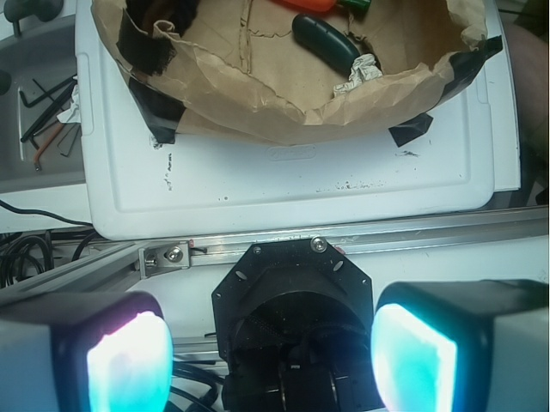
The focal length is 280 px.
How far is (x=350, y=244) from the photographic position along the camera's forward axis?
0.255m

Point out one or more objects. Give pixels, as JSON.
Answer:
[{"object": "bag", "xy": [283, 98]}]

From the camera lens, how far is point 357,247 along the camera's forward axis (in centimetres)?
25.5
